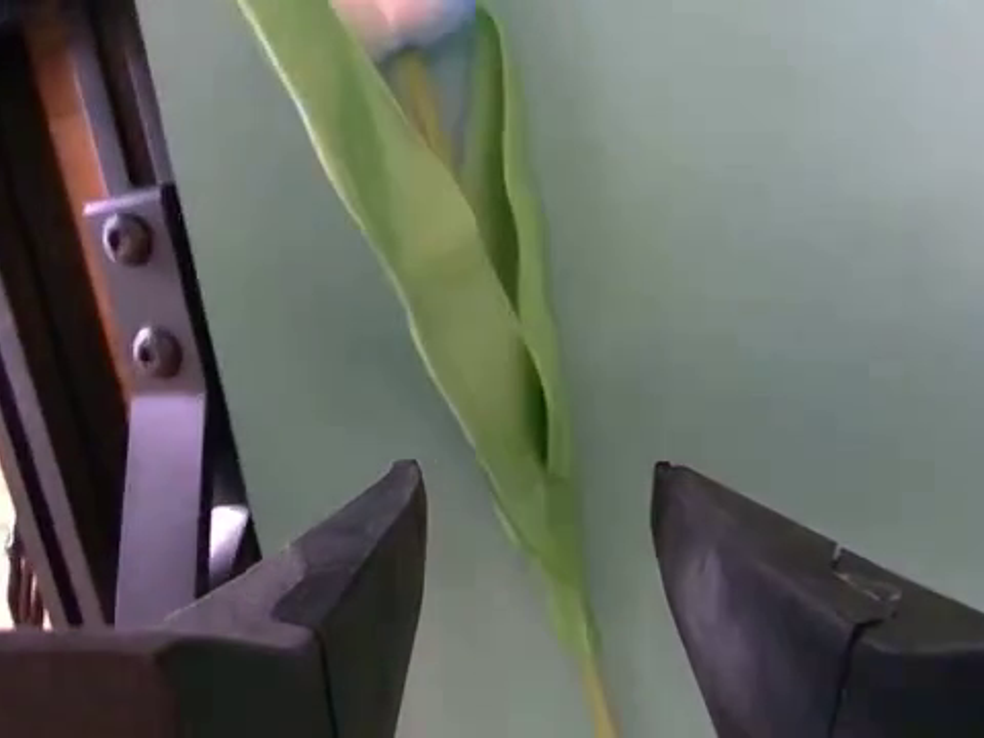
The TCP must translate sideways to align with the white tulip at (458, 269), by 1.4 cm to the left.
